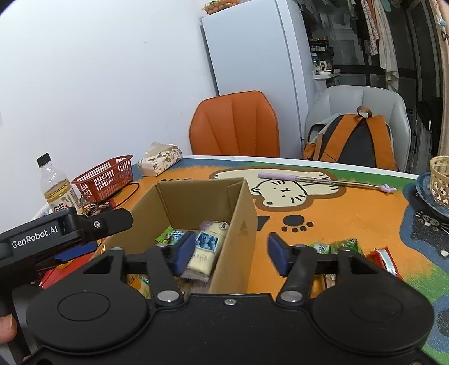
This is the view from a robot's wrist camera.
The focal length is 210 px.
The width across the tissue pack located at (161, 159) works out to 3.8 in.
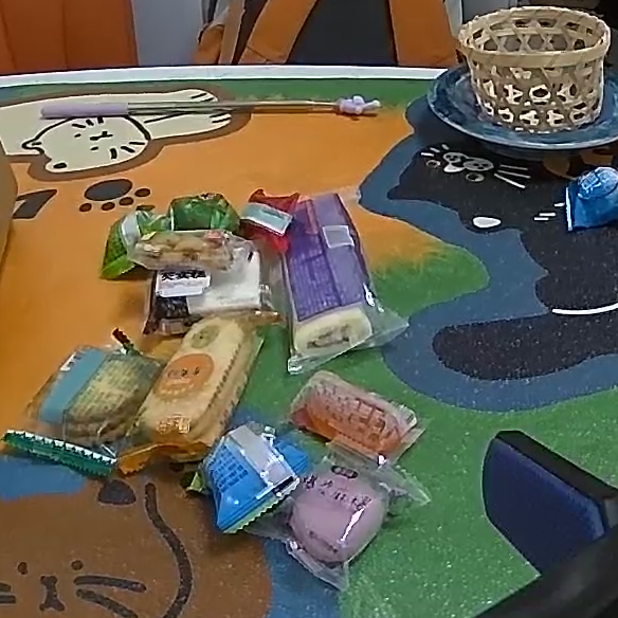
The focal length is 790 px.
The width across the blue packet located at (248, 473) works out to 1.8 in.
